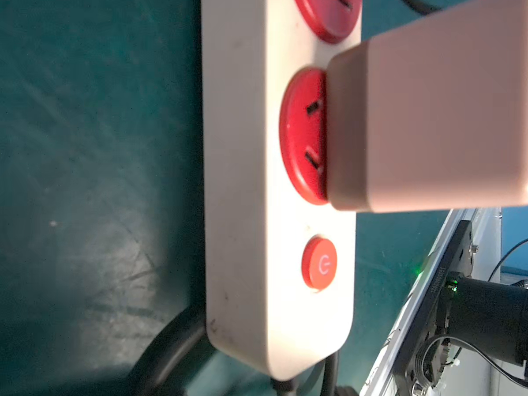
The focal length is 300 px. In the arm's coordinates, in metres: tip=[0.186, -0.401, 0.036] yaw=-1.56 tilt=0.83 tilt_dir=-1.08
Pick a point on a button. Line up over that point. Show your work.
Button: pixel (318, 254)
Where the gripper would land: (219, 357)
Gap right in the image ≈ 0.009 m
Gap up in the image ≈ 0.041 m
Image right, in the arm's axes = (cos(yaw), sin(yaw)) = (cos(-1.56), sin(-1.56)) = (0.011, -1.000)
Image up, in the arm's axes = (-sin(yaw), cos(yaw)) = (1.000, 0.011)
Move = gap right × image right + gap up × image up = 0.009 × (0.011, -1.000) + 0.041 × (1.000, 0.011) = (0.041, -0.009) m
Target = tip + move = (0.186, -0.401) + (0.041, -0.009) = (0.227, -0.410) m
Length of the move = √(0.041² + (-0.009)²) = 0.042 m
Already lined up (within 0.02 m)? 0.042 ≥ 0.02, so no
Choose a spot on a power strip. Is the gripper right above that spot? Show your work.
Power strip: pixel (280, 241)
Where the gripper would land: (219, 357)
Gap right in the image ≈ -0.004 m
Gap up in the image ≈ 0.046 m
Image right, in the arm's axes = (cos(yaw), sin(yaw)) = (cos(-1.56), sin(-1.56)) = (0.011, -1.000)
Image up, in the arm's axes = (-sin(yaw), cos(yaw)) = (1.000, 0.011)
Move = gap right × image right + gap up × image up = -0.004 × (0.011, -1.000) + 0.046 × (1.000, 0.011) = (0.046, 0.005) m
Target = tip + move = (0.186, -0.401) + (0.046, 0.005) = (0.232, -0.396) m
Length of the move = √(0.046² + 0.005²) = 0.046 m
Lined up (within 0.02 m)? 0.046 ≥ 0.02, so no
